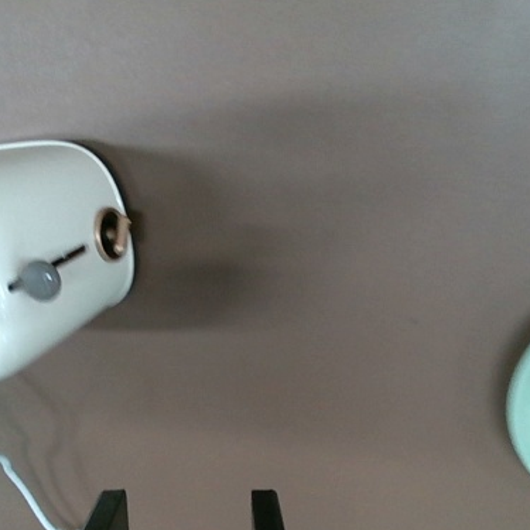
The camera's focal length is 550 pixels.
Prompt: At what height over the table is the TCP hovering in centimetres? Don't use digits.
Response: twenty-seven centimetres

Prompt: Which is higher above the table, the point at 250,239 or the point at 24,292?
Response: the point at 24,292

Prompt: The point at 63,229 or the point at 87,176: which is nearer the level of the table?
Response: the point at 87,176

